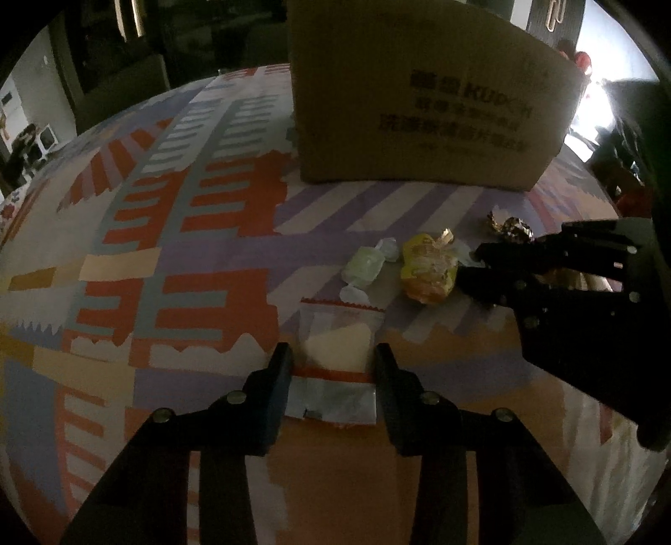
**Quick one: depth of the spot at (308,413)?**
108 millimetres.

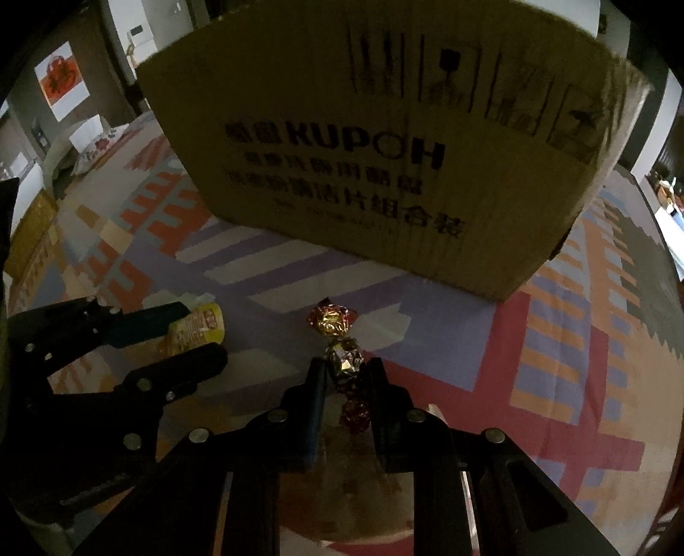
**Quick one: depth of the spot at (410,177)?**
94 millimetres.

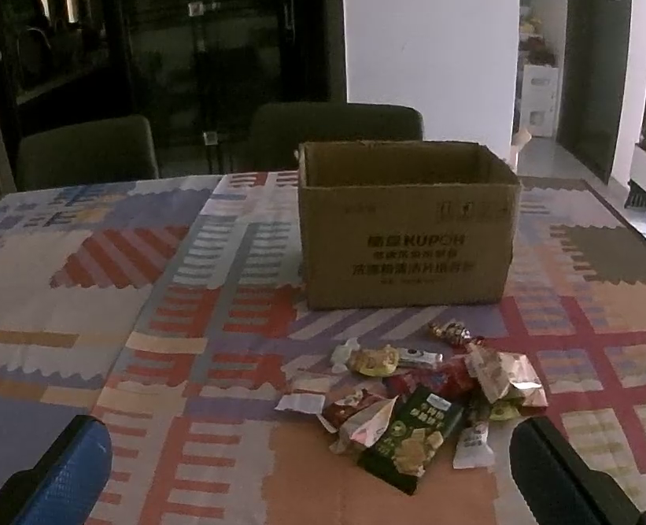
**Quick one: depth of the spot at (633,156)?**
2305 millimetres.

